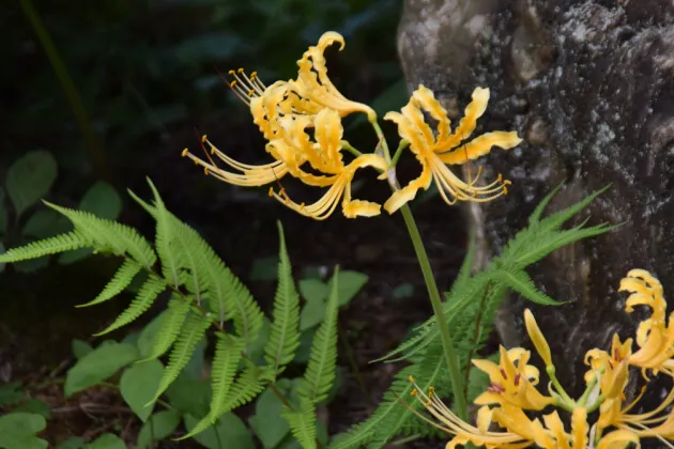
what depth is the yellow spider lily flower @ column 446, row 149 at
0.810 metres
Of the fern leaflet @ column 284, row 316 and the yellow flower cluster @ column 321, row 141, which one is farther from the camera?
the fern leaflet
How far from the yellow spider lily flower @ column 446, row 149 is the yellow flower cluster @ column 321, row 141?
0.070 metres
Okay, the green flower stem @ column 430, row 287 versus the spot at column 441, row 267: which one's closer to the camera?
the green flower stem @ column 430, row 287
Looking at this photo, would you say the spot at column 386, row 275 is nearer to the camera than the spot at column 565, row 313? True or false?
false
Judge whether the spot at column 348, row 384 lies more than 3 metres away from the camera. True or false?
false
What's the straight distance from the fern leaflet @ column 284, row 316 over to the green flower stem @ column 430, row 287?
0.215 metres
